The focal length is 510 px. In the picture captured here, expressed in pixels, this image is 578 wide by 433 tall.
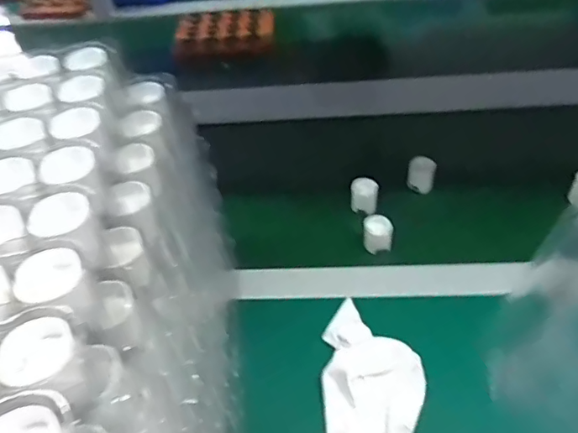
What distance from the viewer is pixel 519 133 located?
664 millimetres

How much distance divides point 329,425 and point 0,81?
38.6cm

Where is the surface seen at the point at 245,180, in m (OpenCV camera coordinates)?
(-0.084, -0.069, 0.987)

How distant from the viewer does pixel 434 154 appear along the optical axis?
2.572 feet

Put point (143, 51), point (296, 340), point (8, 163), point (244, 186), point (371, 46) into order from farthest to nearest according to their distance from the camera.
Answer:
1. point (371, 46)
2. point (143, 51)
3. point (244, 186)
4. point (296, 340)
5. point (8, 163)

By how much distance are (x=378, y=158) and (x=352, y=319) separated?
1.333 feet

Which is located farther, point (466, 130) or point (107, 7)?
point (107, 7)

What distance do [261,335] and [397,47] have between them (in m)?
1.006

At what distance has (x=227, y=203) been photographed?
0.686m

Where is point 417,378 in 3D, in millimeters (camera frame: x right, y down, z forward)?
(121, 153, 481)

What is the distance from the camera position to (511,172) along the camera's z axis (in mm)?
698

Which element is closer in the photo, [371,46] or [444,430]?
[444,430]

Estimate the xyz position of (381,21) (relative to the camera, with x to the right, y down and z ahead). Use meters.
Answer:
(0.228, -0.479, 1.248)

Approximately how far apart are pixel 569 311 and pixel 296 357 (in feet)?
0.964

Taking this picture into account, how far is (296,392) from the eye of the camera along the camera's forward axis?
506mm

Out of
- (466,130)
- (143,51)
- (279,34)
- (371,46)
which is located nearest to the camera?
(466,130)

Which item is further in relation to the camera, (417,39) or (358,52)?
(358,52)

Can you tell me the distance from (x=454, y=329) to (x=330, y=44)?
113.5cm

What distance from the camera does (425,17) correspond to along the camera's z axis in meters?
1.117

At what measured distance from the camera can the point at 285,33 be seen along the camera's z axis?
5.198 feet

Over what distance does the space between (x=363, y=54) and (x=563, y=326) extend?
1264 mm

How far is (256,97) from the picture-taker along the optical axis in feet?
2.738

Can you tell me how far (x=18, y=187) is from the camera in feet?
0.937
